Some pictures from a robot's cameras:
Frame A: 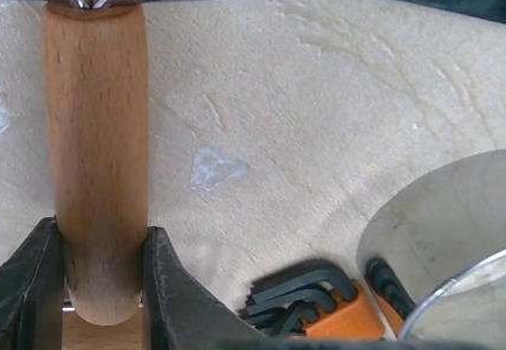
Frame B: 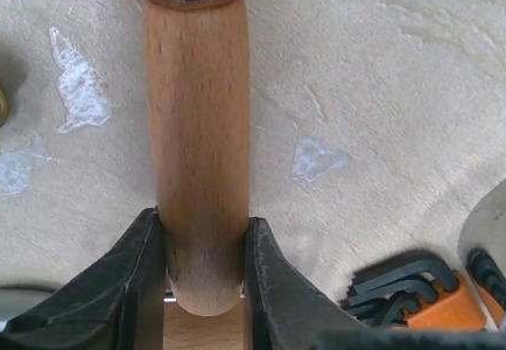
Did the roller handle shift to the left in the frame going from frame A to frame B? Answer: No.
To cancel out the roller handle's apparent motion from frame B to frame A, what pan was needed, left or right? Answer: Left.
